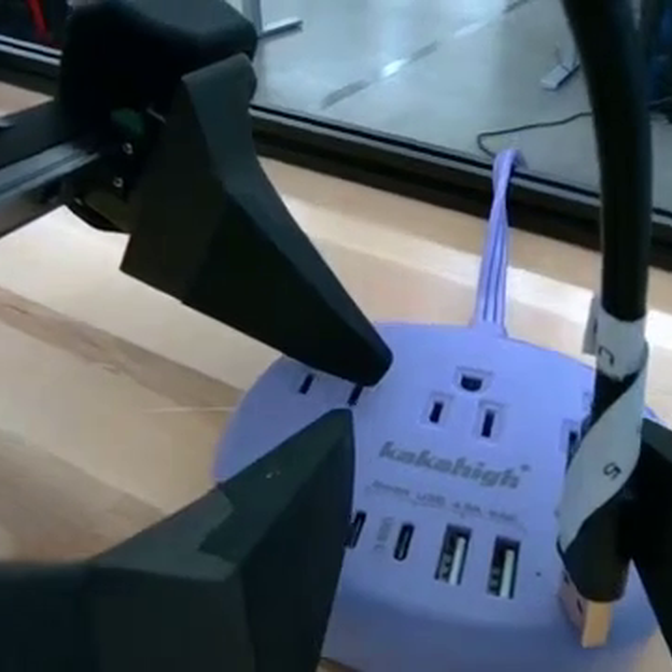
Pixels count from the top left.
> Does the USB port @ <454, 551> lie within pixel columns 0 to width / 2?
No
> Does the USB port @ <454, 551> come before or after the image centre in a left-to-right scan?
After
